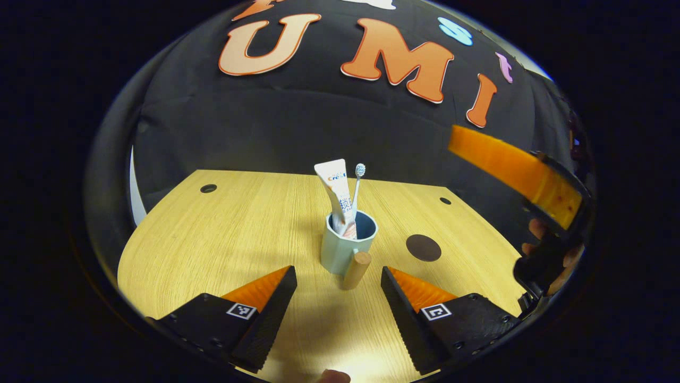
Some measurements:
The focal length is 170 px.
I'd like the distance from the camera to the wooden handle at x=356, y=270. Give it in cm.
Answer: 20.7 centimeters
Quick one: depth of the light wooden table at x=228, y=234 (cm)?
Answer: 29.7 centimeters
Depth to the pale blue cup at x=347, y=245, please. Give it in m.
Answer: 0.227 meters
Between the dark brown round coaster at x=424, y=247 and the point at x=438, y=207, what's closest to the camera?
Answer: the dark brown round coaster at x=424, y=247
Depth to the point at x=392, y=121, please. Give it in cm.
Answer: 49.6 centimeters
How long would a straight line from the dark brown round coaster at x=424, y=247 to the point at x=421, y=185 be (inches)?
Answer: 16.6 inches
